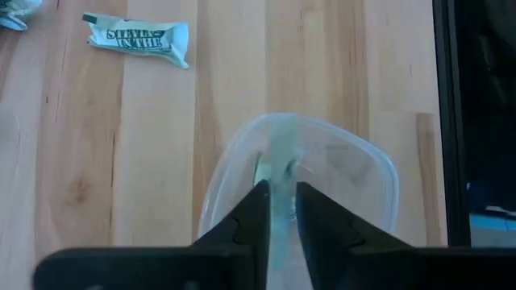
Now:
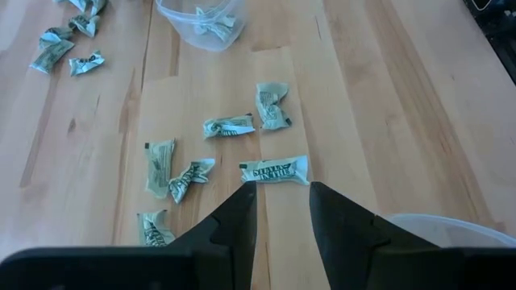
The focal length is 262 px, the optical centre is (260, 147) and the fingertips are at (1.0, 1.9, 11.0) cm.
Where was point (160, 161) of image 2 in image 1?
out of view
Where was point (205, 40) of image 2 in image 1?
out of view
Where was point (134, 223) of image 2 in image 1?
out of view
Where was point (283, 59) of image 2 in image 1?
out of view
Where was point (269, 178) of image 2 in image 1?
[132, 47]
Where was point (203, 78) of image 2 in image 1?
out of view
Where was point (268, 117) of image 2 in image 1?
out of view
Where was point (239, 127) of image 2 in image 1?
out of view
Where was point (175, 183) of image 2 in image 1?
out of view
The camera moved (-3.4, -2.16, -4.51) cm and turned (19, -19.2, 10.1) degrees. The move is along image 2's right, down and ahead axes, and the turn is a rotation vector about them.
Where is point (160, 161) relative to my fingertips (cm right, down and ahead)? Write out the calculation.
In image 1: out of view, so can't triangulate
Depth by eye ≈ 26.7 cm
Right of the camera = (x - centre x) × depth / focal length = (160 - 260) × 26.7 / 262 = -10.2 cm
Down from the camera = (y - centre y) × depth / focal length = (161 - 147) × 26.7 / 262 = 1.4 cm
Offset = (right, down, depth) - fingertips = (-10.2, 1.4, 26.7) - (1.0, 1.9, 11.0) = (-11.2, -0.5, 15.7) cm
Would closing now pinch that exact spot? no
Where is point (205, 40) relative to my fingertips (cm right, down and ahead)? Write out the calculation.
In image 1: out of view, so can't triangulate
Depth by eye ≈ 31.3 cm
Right of the camera ≈ -6.7 cm
Down from the camera ≈ -12.9 cm
Offset = (right, down, depth) - fingertips = (-6.7, -12.9, 31.3) - (1.0, 1.9, 11.0) = (-7.7, -14.8, 20.3) cm
Would closing now pinch that exact spot? no
